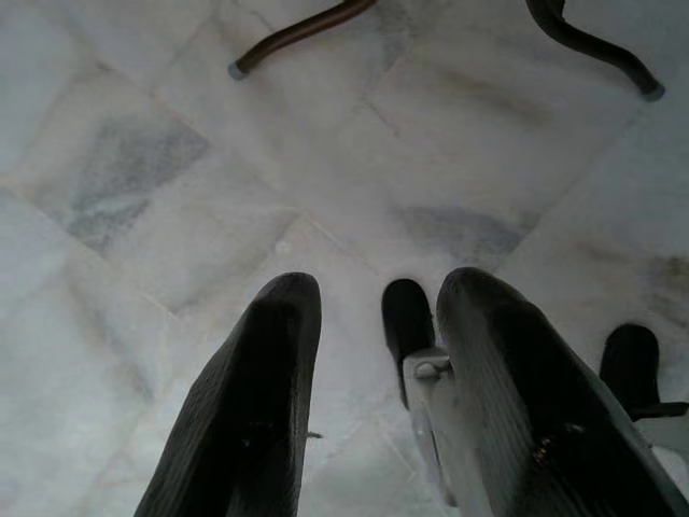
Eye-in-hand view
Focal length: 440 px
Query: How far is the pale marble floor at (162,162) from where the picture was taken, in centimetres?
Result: 69.1 cm
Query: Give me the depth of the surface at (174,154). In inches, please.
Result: 27.2 in
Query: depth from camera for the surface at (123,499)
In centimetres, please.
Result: 67.3 cm
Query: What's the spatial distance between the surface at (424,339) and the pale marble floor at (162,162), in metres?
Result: 0.487 m
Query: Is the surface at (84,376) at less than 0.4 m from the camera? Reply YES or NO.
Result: NO
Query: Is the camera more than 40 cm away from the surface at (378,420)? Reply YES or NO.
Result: YES
